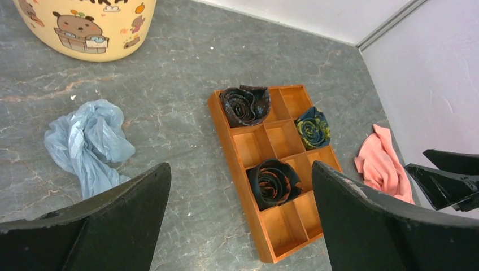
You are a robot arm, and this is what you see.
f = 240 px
what's the side-to-side gap from the fingers to the trash bin seen at 94,29
Measure in centimetres.
22.7cm left or so.
How far must I push the gripper forward so the fingertips line up with the trash bag seen at 87,143? Measure in centimetres.
About 14.1cm along the axis.
how far do I still have to push forward to be even with the trash bin seen at 94,29
Measure in centimetres.
Something like 28.6cm.
what sideways move puts the gripper in line with the trash bag seen at 87,143? Measure in centimetres.
Roughly 22.9cm left for the trash bag seen at 87,143.
